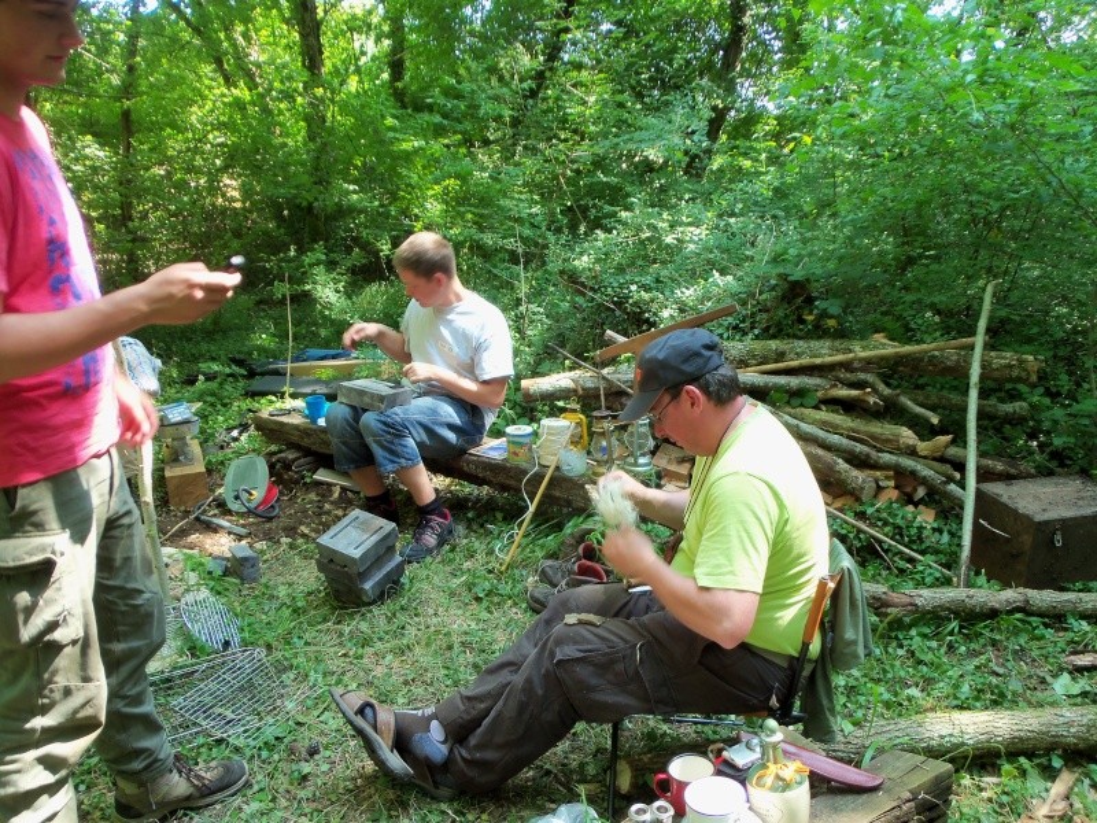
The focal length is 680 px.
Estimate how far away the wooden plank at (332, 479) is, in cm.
491.8
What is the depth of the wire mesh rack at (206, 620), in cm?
333.4
